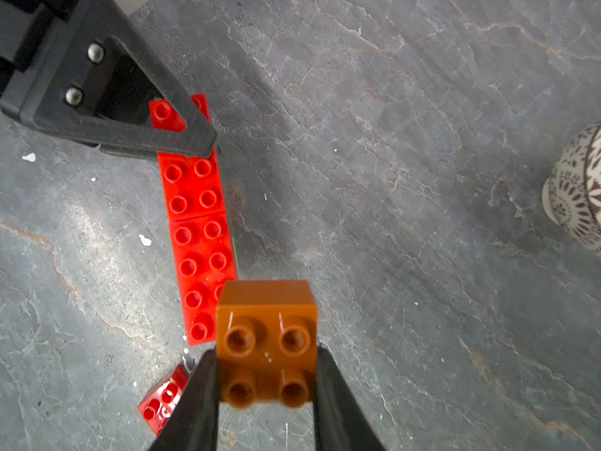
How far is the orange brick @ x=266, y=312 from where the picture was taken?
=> 8.4 centimetres
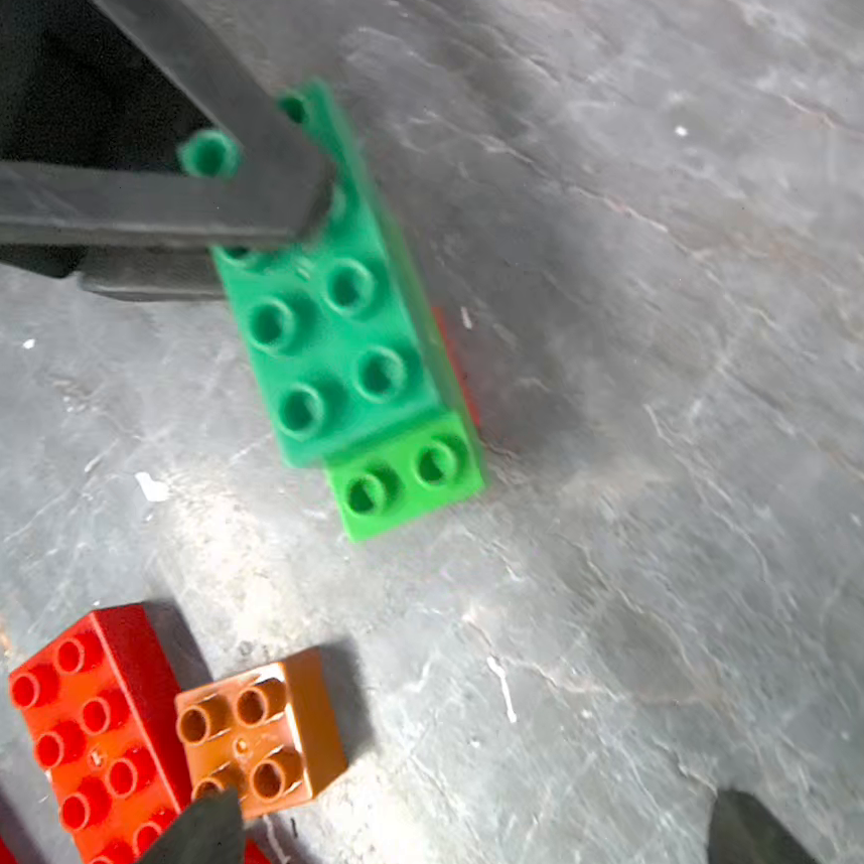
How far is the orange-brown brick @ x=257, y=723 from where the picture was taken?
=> 16.1 centimetres
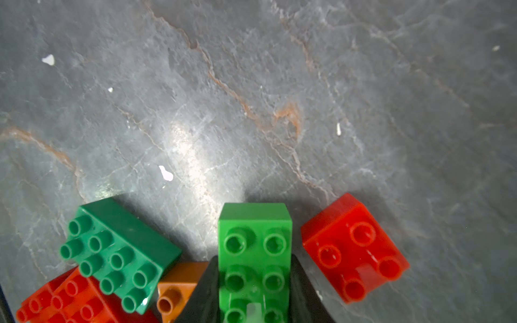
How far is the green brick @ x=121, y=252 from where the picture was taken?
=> 10.0 centimetres
